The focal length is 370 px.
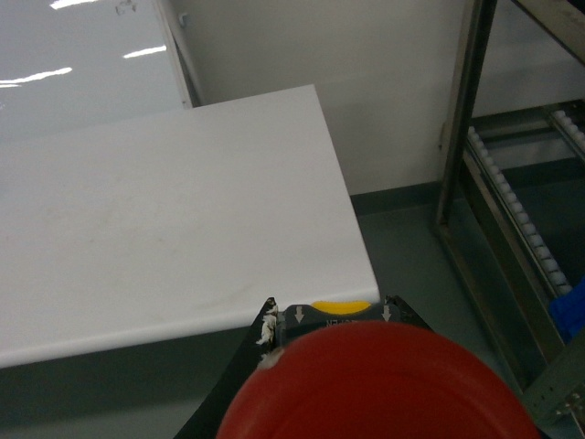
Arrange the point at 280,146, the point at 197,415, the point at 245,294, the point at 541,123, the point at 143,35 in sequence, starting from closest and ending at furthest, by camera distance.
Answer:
1. the point at 197,415
2. the point at 245,294
3. the point at 280,146
4. the point at 143,35
5. the point at 541,123

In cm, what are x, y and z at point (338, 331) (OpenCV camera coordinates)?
(0.7, 2.0, 7.2)

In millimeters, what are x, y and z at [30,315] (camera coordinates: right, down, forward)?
(-310, 98, 421)

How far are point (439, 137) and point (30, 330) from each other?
117.9cm

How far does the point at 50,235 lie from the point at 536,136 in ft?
4.456

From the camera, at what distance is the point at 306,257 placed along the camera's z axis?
1.384 ft

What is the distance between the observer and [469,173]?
40.68 inches

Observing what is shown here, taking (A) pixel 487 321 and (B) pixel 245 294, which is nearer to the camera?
(B) pixel 245 294

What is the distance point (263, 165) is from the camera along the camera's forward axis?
55.4cm

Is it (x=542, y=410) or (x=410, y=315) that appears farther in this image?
(x=542, y=410)

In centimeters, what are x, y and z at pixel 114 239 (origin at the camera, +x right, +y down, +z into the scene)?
(-24.8, 1.2, 49.0)

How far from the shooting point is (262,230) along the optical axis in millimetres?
459

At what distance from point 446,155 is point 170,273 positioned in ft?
2.892

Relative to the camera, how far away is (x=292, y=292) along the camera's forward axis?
0.391 meters

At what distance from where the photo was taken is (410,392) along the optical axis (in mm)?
60

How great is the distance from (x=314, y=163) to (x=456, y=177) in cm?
70.4

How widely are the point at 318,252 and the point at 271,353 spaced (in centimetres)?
34.9

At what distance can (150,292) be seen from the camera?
1.370ft

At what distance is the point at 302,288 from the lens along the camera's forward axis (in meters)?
0.393

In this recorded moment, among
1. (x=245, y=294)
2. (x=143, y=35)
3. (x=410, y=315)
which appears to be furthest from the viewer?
(x=143, y=35)

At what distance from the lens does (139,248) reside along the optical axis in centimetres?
47.0

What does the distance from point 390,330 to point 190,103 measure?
2.447 feet

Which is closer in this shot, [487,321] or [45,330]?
[45,330]
